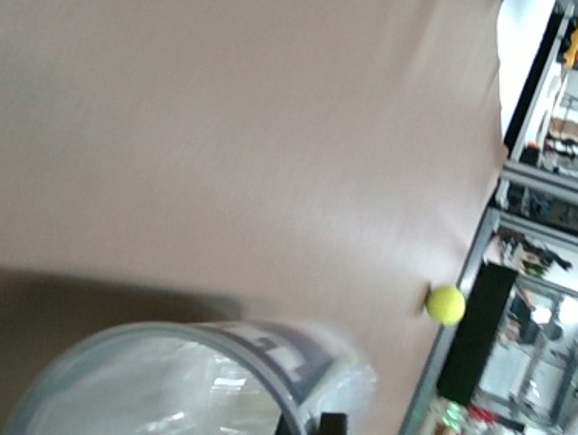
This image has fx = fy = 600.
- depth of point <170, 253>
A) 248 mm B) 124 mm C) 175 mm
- A
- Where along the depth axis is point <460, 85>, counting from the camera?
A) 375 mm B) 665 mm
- B
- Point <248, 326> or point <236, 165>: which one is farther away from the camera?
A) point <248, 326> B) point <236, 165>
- B
